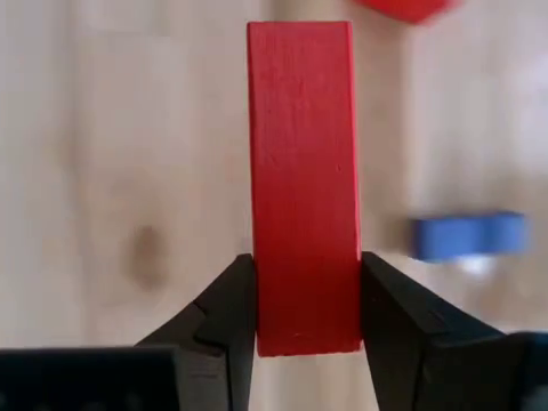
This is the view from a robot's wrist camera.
Q1. Say the depth of point <497, 67>.
A1. 240 millimetres.

Q2. Which one's nearer, point <418, 94> or point <38, 218>?
A2. Point <38, 218>.

Q3. Estimate the real-world distance between point <332, 49> and the long red bar near <303, 182>.
A3. 35 millimetres.

